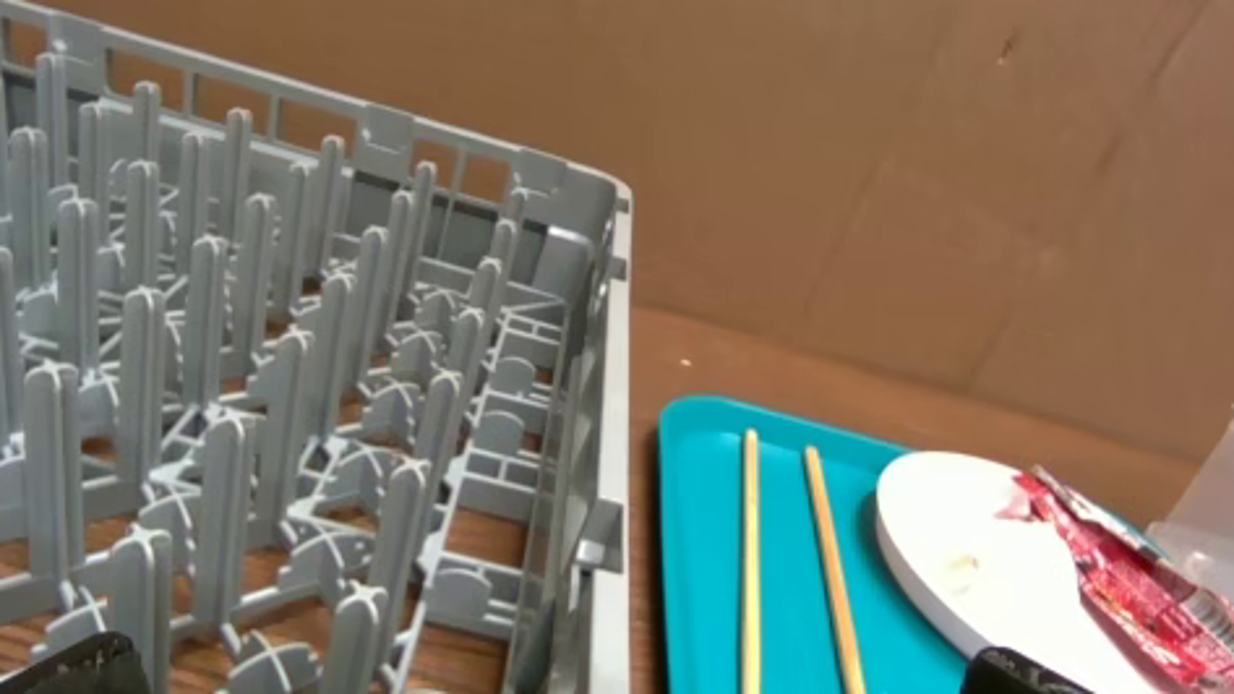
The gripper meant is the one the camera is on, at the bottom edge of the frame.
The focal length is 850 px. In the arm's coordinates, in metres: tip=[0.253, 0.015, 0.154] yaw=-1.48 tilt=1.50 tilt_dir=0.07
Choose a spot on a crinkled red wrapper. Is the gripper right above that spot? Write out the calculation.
Crinkled red wrapper: at (1198, 640)
Where the gripper would land: below the picture
Error right in the picture ≈ 0.360 m
Error up in the picture ≈ 0.219 m
Picture right, in the arm's axes = (cos(yaw), sin(yaw)) = (cos(-1.48), sin(-1.48)) = (0.091, -0.996)
Picture up, in the arm's axes = (-sin(yaw), cos(yaw)) = (0.996, 0.091)
Move = error right × picture right + error up × picture up = 0.360 × (0.091, -0.996) + 0.219 × (0.996, 0.091) = (0.251, -0.339) m
Target = tip + move = (0.253, 0.015) + (0.251, -0.339) = (0.504, -0.324) m
Distance to move = √(0.251² + (-0.339)²) = 0.422 m
Lined up (within 0.02 m)? 0.422 ≥ 0.02, so no
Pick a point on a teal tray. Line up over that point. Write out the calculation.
Teal tray: at (914, 666)
Where the gripper would land: below the picture
Error right in the picture ≈ 0.206 m
Error up in the picture ≈ 0.185 m
Picture right, in the arm's axes = (cos(yaw), sin(yaw)) = (cos(-1.48), sin(-1.48)) = (0.091, -0.996)
Picture up, in the arm's axes = (-sin(yaw), cos(yaw)) = (0.996, 0.091)
Move = error right × picture right + error up × picture up = 0.206 × (0.091, -0.996) + 0.185 × (0.996, 0.091) = (0.203, -0.188) m
Target = tip + move = (0.253, 0.015) + (0.203, -0.188) = (0.456, -0.173) m
Distance to move = √(0.203² + (-0.188)²) = 0.277 m
Already lined up (within 0.02 m)? 0.277 ≥ 0.02, so no
